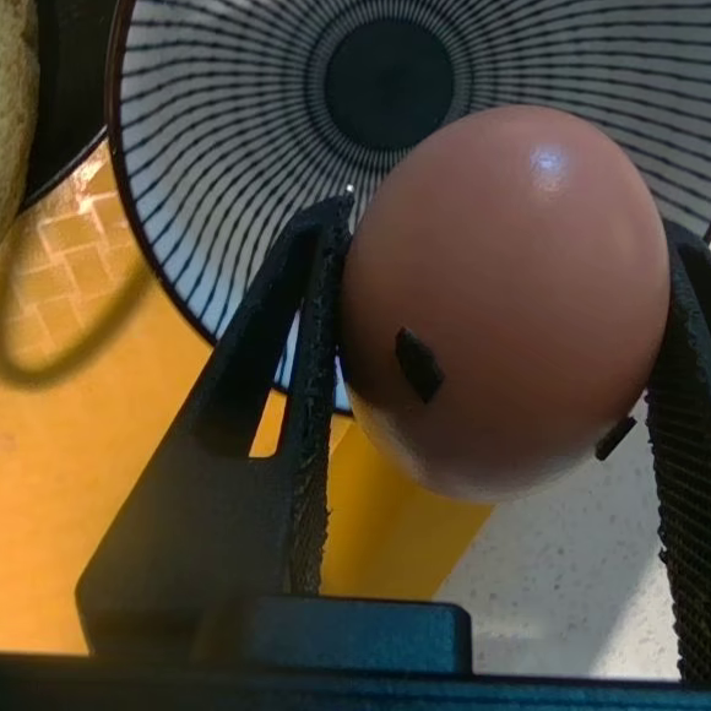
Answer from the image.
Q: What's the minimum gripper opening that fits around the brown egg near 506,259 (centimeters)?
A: Around 4 centimeters, I'd say.
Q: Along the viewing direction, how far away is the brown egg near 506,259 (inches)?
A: Depth: 4 inches.
